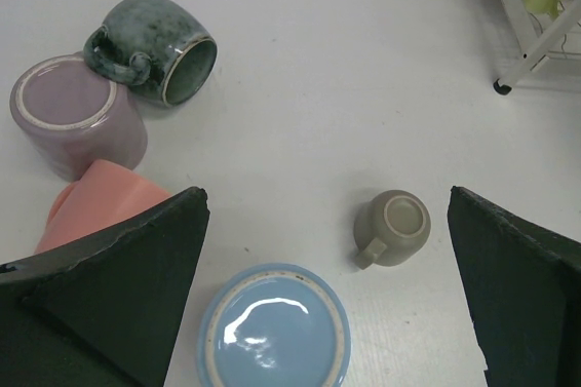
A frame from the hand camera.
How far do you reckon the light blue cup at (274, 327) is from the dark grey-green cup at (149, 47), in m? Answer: ~0.250 m
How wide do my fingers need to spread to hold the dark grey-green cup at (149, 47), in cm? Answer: Probably around 10.7 cm.
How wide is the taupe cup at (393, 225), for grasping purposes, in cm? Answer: Around 7.1 cm, I'd say.
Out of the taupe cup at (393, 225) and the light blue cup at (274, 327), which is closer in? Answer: That would be the light blue cup.
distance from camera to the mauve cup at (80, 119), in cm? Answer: Looks like 30.5 cm.
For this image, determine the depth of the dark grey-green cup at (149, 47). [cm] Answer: I'd say 34.5 cm.
